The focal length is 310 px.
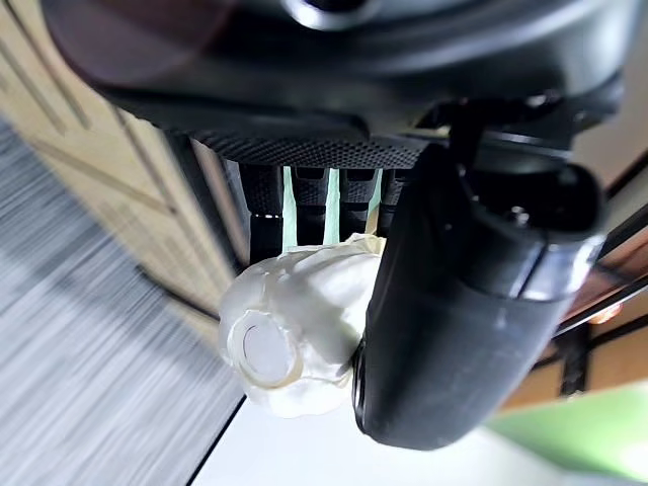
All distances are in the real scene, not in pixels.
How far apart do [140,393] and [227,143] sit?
1.639m

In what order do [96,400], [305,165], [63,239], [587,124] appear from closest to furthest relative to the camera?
[587,124] < [305,165] < [63,239] < [96,400]

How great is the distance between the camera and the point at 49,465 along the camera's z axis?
3.361 feet

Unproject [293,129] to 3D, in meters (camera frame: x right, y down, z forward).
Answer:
(-0.009, -0.025, 0.061)

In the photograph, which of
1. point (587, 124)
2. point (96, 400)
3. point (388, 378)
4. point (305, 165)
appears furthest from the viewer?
point (96, 400)

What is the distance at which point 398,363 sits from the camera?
0.215 ft

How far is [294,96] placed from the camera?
0.052 m

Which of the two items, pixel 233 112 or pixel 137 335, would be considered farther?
pixel 137 335

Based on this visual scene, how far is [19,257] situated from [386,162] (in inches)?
40.15

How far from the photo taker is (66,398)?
3.250 feet

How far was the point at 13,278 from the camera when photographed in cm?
73.8

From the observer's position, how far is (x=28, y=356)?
834 mm

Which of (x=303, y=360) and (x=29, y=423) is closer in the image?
(x=303, y=360)

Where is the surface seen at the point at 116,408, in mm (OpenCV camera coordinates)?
(-905, 614, 1245)

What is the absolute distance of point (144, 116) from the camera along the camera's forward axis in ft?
0.204

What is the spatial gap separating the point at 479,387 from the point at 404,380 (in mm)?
15

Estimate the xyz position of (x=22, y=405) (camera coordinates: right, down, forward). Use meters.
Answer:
(-0.912, 0.425, 0.864)

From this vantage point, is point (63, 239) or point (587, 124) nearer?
point (587, 124)

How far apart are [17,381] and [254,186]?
116.9 cm

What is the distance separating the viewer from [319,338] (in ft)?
0.330

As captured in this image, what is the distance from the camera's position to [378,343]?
0.233ft

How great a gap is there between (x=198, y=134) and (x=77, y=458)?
5.385 feet

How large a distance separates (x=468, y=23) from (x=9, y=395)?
1275mm
